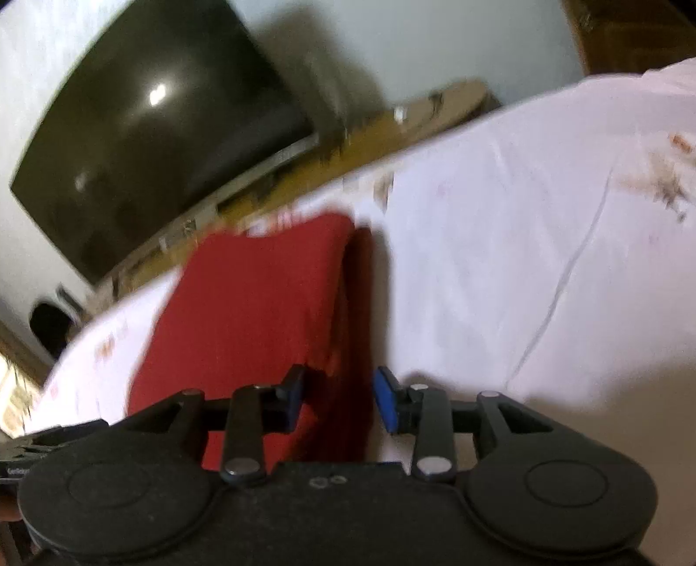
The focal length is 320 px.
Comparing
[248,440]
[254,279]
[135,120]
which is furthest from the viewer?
[135,120]

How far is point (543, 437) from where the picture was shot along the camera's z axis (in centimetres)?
6.0

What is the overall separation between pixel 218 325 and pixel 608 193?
0.317 metres

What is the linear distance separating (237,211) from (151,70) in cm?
51.1

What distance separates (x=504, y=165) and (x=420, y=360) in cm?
22.3

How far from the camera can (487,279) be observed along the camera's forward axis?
20.2cm

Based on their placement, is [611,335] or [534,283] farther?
[534,283]

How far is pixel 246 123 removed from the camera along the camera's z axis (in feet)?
2.532

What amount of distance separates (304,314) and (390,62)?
1.035 metres

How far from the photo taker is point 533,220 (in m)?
0.217

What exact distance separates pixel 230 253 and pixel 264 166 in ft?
2.242

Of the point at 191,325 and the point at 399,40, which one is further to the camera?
the point at 399,40

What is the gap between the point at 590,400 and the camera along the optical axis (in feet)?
0.385

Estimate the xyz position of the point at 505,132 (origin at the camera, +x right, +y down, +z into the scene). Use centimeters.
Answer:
(18.9, -18.3, 33.1)

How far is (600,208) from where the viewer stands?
189 mm

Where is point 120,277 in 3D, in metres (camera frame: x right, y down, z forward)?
(-0.978, -0.036, 1.158)

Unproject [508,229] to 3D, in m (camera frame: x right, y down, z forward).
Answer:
(0.122, -0.042, 0.224)

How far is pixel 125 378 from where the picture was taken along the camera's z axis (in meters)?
0.345

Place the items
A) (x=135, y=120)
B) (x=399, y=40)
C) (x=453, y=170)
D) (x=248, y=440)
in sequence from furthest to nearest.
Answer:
(x=399, y=40) → (x=135, y=120) → (x=453, y=170) → (x=248, y=440)

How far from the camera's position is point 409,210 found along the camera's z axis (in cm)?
30.2

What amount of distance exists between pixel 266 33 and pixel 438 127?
25.99 inches

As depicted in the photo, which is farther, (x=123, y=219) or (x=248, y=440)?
(x=123, y=219)

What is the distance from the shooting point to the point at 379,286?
9.68 inches
